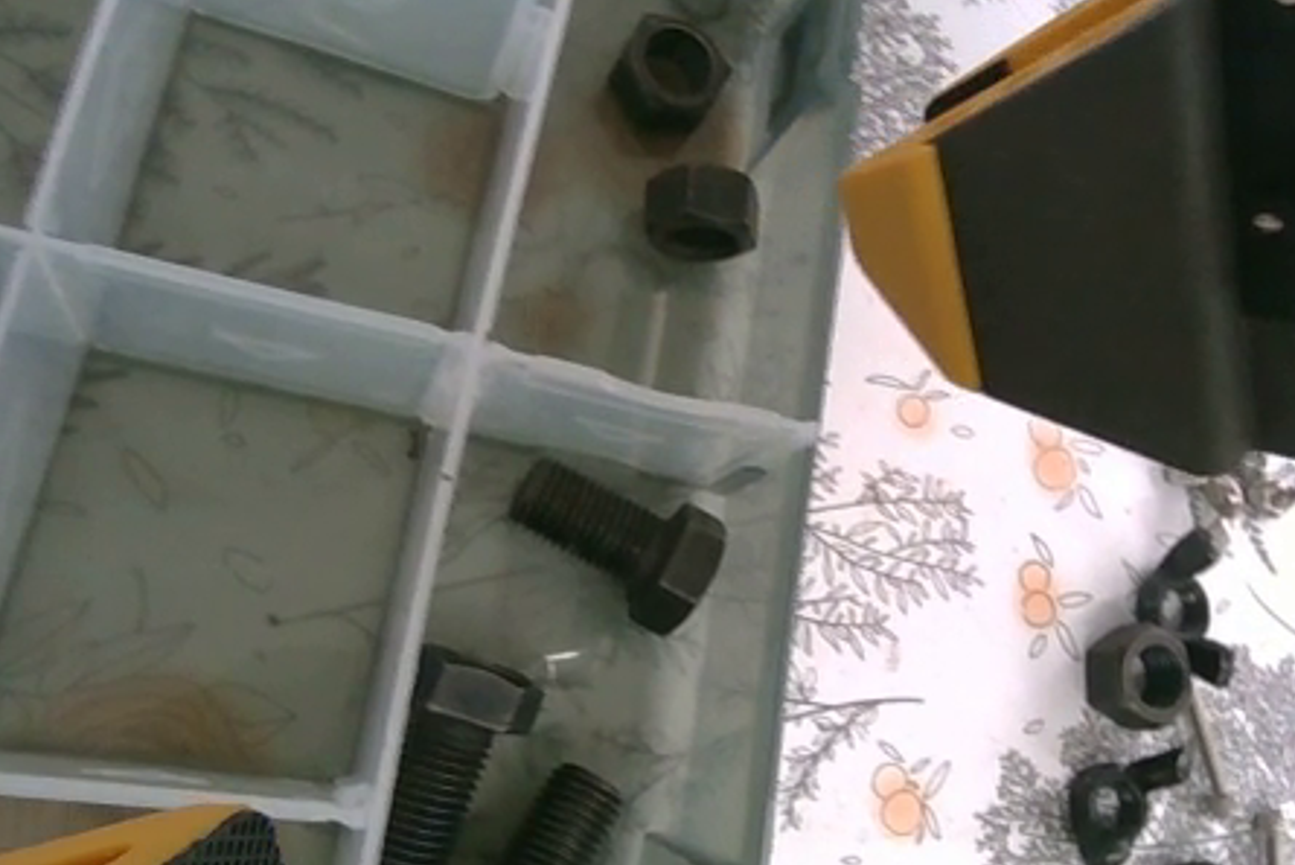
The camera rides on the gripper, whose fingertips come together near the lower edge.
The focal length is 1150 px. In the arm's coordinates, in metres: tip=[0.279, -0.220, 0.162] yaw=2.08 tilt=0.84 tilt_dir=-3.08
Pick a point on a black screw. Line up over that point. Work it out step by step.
Black screw: pixel (670, 557)
Where the gripper would land: (495, 813)
Offset right in the picture: about 0.026 m
Offset up in the picture: about 0.047 m
Picture right, in the arm's axes = (cos(yaw), sin(yaw)) = (cos(2.08), sin(2.08)) = (-0.487, 0.873)
Picture up, in the arm's axes = (-sin(yaw), cos(yaw)) = (-0.873, -0.487)
Move = offset right * picture right + offset up * picture up = 0.026 * (-0.487, 0.873) + 0.047 * (-0.873, -0.487) = (-0.054, 0.000) m
Goal = tip + move = (0.279, -0.220) + (-0.054, 0.000) = (0.225, -0.220) m
Length of the move = sqrt((-0.054)^2 + 0.000^2) = 0.054 m
Already lined up (within 0.02 m)? 0.054 >= 0.02, so no
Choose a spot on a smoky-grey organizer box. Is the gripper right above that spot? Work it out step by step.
Smoky-grey organizer box: pixel (269, 260)
Where the gripper would land: (495, 813)
Offset right in the picture: about -0.053 m
Offset up in the picture: about 0.105 m
Picture right, in the arm's axes = (cos(yaw), sin(yaw)) = (cos(2.08), sin(2.08)) = (-0.487, 0.873)
Picture up, in the arm's axes = (-sin(yaw), cos(yaw)) = (-0.873, -0.487)
Move = offset right * picture right + offset up * picture up = -0.053 * (-0.487, 0.873) + 0.105 * (-0.873, -0.487) = (-0.066, -0.097) m
Goal = tip + move = (0.279, -0.220) + (-0.066, -0.097) = (0.213, -0.317) m
Length of the move = sqrt((-0.066)^2 + (-0.097)^2) = 0.117 m
Lined up (within 0.02 m)? 0.117 >= 0.02, so no
